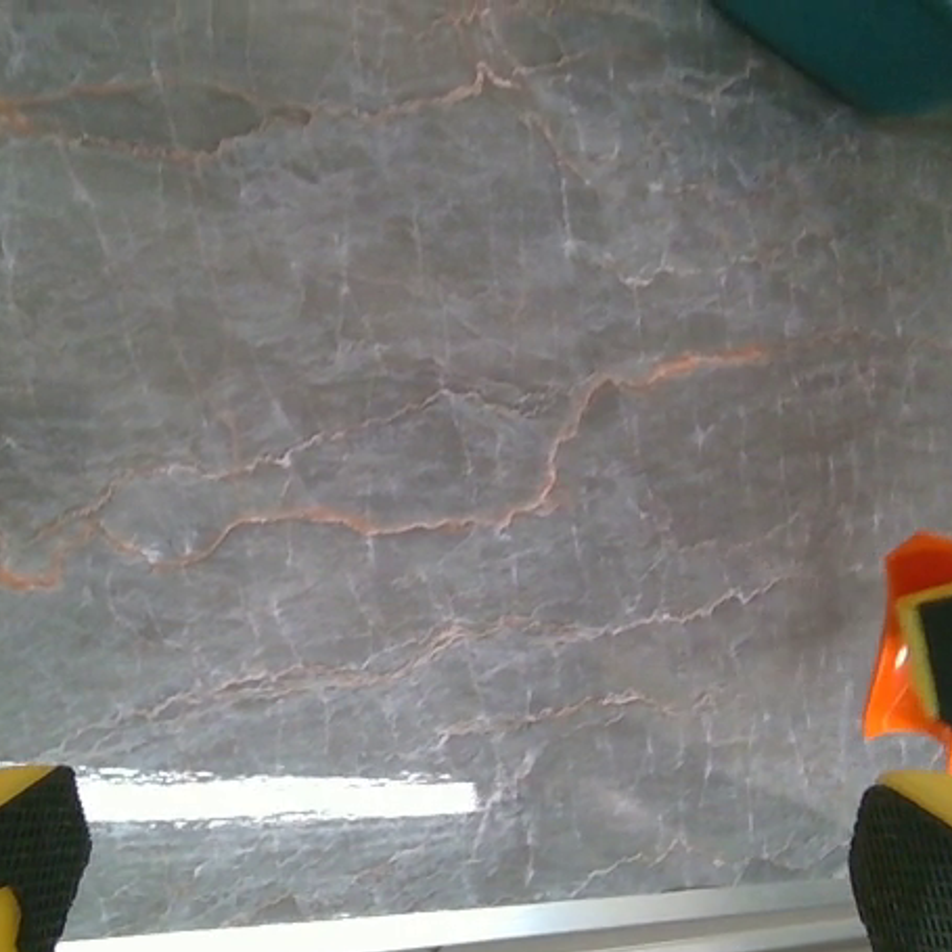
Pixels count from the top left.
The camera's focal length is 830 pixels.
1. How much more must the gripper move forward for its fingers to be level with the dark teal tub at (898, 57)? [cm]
The along-axis distance from the fingertips to the dark teal tub at (898, 57) works out to 22.1 centimetres.
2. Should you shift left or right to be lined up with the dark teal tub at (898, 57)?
The lateral correction needed for the dark teal tub at (898, 57) is to the right.
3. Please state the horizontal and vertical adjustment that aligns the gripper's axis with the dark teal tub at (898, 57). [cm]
In the gripper's frame, pointing the fingers straight at the dark teal tub at (898, 57) calls for a shift of 13.2 centimetres to the right and 8.7 centimetres up.
